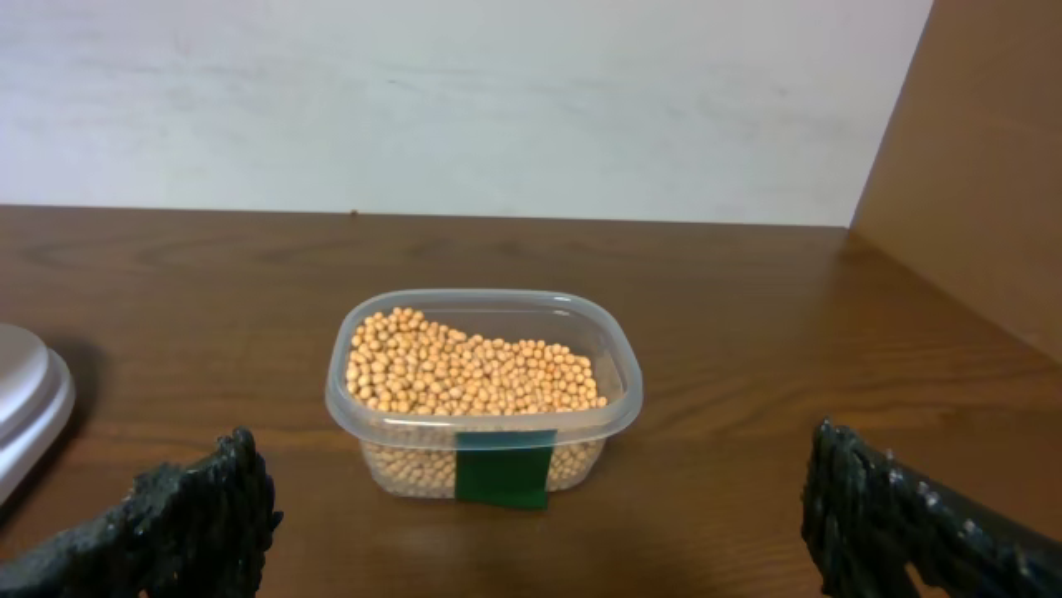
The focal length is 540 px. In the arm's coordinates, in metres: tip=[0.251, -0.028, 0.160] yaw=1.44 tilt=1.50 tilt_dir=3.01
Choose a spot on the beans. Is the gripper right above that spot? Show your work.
Beans: pixel (470, 369)
Spot straight below the gripper: below the image
Error right in the image ≈ -0.024 m
Error up in the image ≈ 0.177 m
Image right, in the arm's axes = (cos(yaw), sin(yaw)) = (cos(1.44), sin(1.44)) = (0.130, 0.991)
Image up, in the arm's axes = (-sin(yaw), cos(yaw)) = (-0.991, 0.130)
Move = error right × image right + error up × image up = -0.024 × (0.130, 0.991) + 0.177 × (-0.991, 0.130) = (-0.179, -0.001) m
Goal = tip + move = (0.251, -0.028) + (-0.179, -0.001) = (0.072, -0.029) m
Distance to move = √((-0.179)² + (-0.001)²) = 0.179 m
Lined up (within 0.02 m)? 0.179 ≥ 0.02, so no
